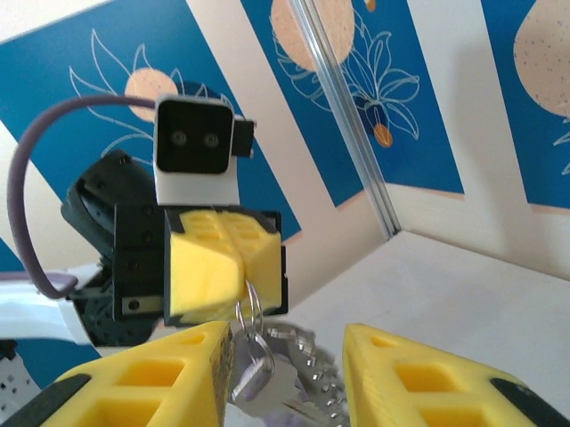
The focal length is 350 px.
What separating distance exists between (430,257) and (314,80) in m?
0.490

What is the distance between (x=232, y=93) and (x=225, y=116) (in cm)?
61.1

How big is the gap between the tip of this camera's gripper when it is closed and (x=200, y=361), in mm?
31

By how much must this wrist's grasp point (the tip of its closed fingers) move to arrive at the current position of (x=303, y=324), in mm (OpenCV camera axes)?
(43, 210, 674)

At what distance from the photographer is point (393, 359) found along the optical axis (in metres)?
0.070

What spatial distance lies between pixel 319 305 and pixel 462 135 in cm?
46.1

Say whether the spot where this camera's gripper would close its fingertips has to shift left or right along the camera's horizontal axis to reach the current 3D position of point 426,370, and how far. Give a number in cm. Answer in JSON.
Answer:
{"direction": "right", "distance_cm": 2.8}

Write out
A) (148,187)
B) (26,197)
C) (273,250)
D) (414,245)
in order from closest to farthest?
(273,250), (148,187), (26,197), (414,245)

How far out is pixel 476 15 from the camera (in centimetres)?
48.5

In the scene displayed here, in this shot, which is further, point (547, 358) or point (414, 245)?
point (414, 245)

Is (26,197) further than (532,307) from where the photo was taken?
Yes

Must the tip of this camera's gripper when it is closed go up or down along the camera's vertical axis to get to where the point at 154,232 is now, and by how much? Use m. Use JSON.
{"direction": "up", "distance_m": 0.023}

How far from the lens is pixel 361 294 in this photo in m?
0.771

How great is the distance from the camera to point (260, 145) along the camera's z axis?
32.00 inches

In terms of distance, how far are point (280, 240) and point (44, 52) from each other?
0.714 meters

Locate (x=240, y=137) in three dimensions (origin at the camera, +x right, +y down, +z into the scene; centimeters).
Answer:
(-2.6, -4.6, 21.1)

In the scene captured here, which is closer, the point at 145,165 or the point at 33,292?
the point at 33,292

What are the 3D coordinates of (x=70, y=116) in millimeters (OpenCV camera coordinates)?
(-407, -187, 664)

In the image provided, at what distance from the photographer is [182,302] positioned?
0.137 m

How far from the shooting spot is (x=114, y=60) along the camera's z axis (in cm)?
67.7

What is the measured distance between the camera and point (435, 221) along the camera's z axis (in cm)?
81.2

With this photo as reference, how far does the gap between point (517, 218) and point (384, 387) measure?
67.0cm

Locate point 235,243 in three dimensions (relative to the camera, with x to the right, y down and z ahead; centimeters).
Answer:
(-2.0, 1.2, 14.6)

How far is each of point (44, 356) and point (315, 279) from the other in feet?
2.056

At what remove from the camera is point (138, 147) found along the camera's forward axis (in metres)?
0.718

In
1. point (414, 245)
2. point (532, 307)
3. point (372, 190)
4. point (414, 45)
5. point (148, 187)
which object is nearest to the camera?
point (148, 187)

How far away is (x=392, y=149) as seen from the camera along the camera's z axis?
812mm
